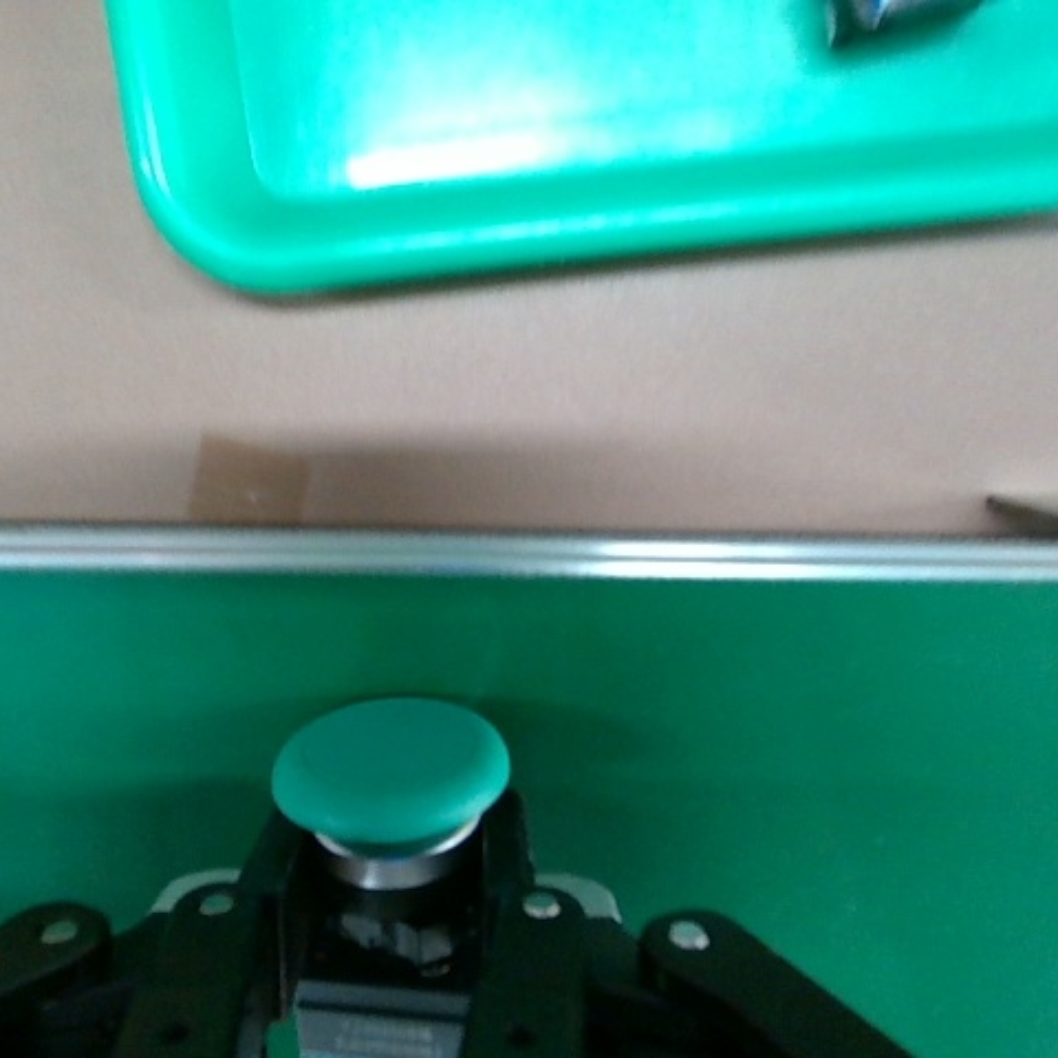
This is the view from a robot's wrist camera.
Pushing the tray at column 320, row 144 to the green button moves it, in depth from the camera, closer
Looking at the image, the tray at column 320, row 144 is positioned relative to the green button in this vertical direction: up.
